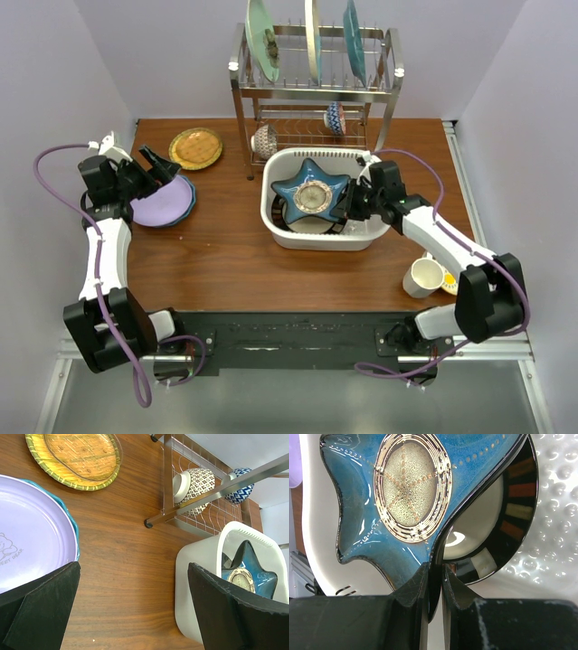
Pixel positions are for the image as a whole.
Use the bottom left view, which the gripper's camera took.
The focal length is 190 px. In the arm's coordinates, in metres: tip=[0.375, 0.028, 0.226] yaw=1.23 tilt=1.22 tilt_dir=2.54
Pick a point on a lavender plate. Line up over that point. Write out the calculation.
Lavender plate: pixel (19, 538)
Going straight down, the gripper lands at: (63, 580)
Offset right in the image: about -0.074 m
Offset up in the image: about 0.056 m
Image right, in the arm's axes = (cos(yaw), sin(yaw)) = (cos(1.23), sin(1.23)) = (0.334, 0.942)
Image up, in the arm's axes = (-sin(yaw), cos(yaw)) = (-0.942, 0.334)
Move = offset right * image right + offset up * image up = -0.074 * (0.334, 0.942) + 0.056 * (-0.942, 0.334) = (-0.077, -0.051) m
Target = tip + move = (0.375, 0.028) + (-0.077, -0.051) = (0.298, -0.023) m
Distance to move = sqrt((-0.077)^2 + (-0.051)^2) = 0.092 m
Lined up to begin with (within 0.02 m)? 0.092 >= 0.02, so no
